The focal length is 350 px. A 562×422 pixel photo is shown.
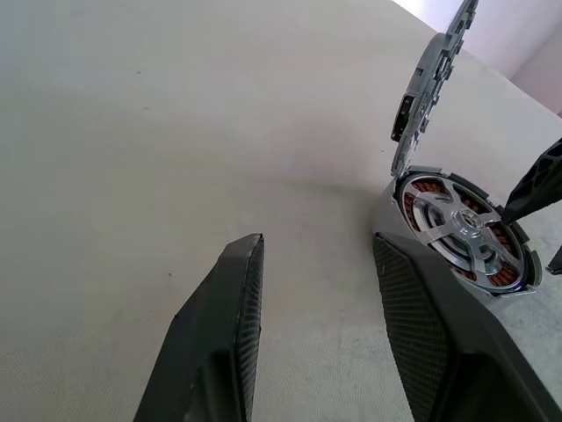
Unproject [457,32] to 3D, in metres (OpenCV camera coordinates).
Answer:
(0.078, -0.080, 0.151)

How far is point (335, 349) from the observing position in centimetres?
15.2

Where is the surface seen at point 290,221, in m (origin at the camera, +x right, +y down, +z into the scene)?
(0.005, 0.005, 0.192)

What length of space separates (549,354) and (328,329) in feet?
0.51

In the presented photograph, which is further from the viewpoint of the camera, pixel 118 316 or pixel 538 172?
pixel 538 172

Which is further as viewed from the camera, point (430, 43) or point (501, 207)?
point (501, 207)

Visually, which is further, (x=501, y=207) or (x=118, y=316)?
(x=501, y=207)

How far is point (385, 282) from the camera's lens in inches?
3.72

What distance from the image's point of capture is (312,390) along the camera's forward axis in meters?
0.14

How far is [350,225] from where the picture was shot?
0.21m

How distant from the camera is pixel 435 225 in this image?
0.642 feet

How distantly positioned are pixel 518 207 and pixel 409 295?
0.535 ft

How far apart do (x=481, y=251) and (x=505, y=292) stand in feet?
0.08

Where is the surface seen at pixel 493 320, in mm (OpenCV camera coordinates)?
(39, 20, 63)

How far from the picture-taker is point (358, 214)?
0.22 meters

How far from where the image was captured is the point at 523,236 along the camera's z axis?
212mm

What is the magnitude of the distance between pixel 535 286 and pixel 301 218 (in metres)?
0.13

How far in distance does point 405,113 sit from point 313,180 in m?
0.07

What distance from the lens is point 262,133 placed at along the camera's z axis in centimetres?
23.3

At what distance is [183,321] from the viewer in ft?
0.21

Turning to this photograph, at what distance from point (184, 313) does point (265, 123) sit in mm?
194
